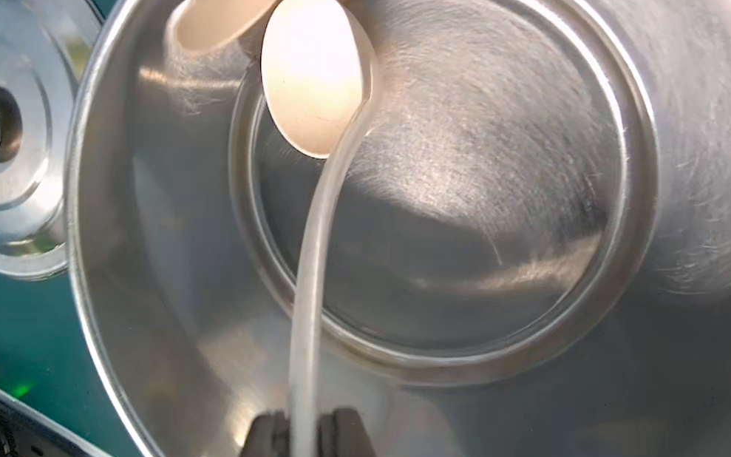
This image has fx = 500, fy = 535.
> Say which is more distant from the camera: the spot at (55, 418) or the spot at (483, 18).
The spot at (55, 418)
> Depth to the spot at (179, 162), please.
Roughly 0.255 metres
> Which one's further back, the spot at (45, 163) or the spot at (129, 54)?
The spot at (45, 163)
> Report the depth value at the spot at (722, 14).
Roughly 0.167 metres
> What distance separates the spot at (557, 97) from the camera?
Roughly 0.306 metres
